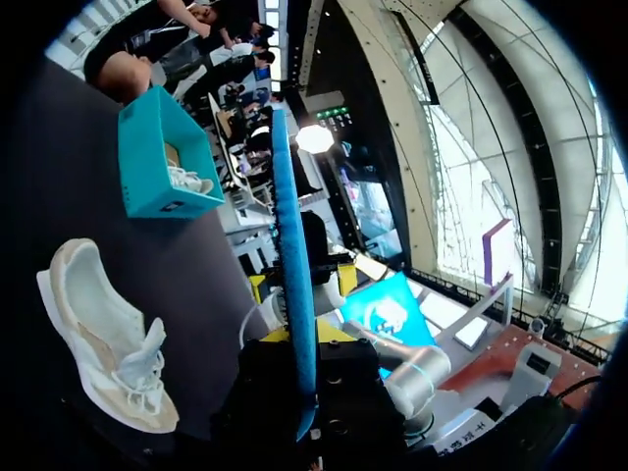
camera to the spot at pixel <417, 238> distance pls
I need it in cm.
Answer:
It's about 566.7cm away.
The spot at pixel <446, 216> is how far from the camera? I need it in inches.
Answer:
Maybe 183.8in.
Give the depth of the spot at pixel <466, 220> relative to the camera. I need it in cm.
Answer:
About 400.8cm from the camera.
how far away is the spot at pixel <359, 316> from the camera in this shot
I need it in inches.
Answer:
It's 63.8in away.
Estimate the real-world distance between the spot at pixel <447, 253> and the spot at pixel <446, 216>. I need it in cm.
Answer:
Roughly 102.4cm in a straight line.
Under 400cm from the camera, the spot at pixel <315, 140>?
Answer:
Nope
